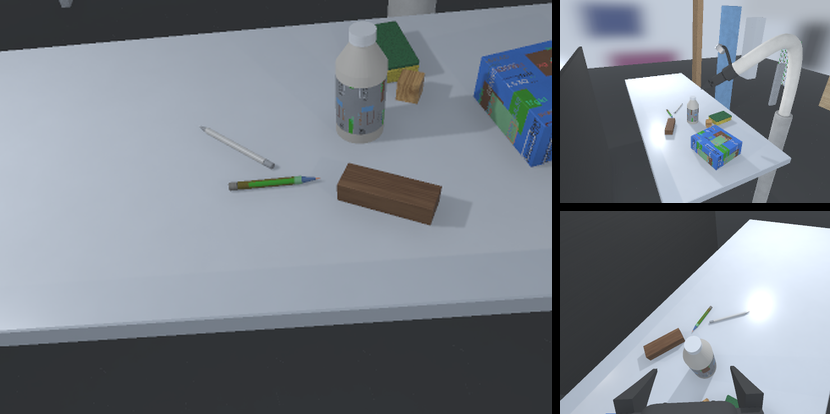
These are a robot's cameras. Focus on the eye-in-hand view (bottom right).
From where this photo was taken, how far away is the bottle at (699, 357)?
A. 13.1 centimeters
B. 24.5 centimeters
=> B.
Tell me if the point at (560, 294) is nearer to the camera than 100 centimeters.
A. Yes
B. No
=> A.
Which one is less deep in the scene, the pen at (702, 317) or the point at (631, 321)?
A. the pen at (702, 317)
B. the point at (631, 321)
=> A.
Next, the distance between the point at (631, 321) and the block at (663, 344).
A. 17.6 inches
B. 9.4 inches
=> A.
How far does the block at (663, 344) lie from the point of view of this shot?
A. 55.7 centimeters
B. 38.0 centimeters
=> B.
